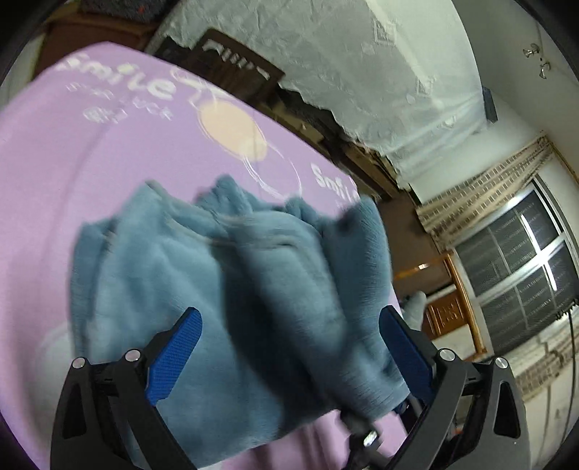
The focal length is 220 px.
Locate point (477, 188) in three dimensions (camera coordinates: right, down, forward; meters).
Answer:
(1.313, -0.401, 1.121)

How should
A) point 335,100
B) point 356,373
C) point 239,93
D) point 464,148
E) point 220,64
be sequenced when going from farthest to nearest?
point 464,148 → point 335,100 → point 239,93 → point 220,64 → point 356,373

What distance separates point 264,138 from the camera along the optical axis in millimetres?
421

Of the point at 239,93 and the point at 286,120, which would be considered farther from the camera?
the point at 286,120

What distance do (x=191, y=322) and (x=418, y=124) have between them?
1.543 metres

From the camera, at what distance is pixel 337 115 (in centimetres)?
103.0

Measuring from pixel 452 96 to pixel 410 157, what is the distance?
0.572 m

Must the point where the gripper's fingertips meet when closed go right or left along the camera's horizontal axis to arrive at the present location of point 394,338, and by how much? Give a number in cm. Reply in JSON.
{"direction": "right", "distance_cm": 4.9}

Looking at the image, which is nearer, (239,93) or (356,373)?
(356,373)

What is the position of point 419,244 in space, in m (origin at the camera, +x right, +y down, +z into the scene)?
(0.958, -0.012, 1.457)

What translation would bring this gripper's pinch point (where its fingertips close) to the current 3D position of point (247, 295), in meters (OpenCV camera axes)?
(-0.032, 0.002, 0.032)

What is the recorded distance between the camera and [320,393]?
0.133 meters

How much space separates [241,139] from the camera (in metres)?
0.359

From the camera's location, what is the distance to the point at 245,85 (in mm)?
716

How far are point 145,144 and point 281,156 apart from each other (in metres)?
0.291

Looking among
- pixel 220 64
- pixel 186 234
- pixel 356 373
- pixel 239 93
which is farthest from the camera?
pixel 239 93

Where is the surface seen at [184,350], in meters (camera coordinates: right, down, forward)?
(-0.050, 0.050, 0.089)

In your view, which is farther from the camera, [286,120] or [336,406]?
[286,120]

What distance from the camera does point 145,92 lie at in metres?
0.224

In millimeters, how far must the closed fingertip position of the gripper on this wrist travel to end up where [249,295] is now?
45

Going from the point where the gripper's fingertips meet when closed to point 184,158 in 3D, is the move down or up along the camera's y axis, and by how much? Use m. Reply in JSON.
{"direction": "up", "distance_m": 0.144}

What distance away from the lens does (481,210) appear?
1090mm

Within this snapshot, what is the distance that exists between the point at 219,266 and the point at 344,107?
1.159 metres

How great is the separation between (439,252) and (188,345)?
1698 mm

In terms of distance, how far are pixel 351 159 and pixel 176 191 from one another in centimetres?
124.7

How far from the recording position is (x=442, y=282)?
1.282 meters

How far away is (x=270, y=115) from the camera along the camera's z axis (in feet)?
3.337
